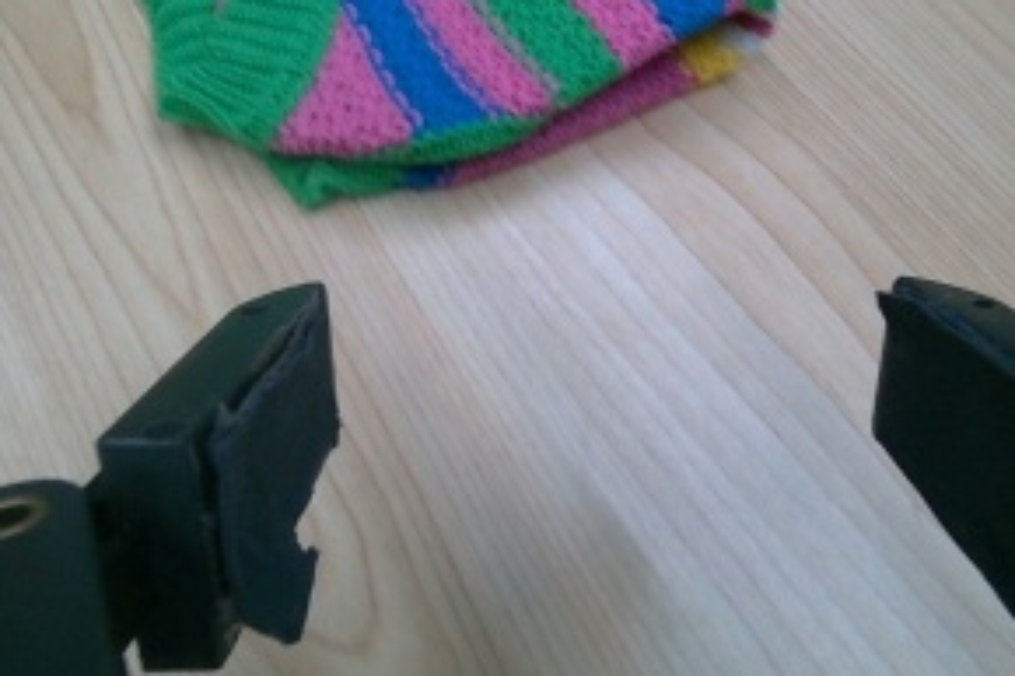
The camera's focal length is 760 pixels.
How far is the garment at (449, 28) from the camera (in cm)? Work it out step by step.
Real span ≈ 14.4 cm
Endpoints: (152, 28), (768, 28)
Span in the image = 768 - 152 = 616 px
Distance = focal length * real span / span in the image = 760 * 14.4 / 616 = 17.8 cm
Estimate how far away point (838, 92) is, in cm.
20.1
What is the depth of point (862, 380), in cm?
16.2
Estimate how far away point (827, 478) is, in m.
0.151
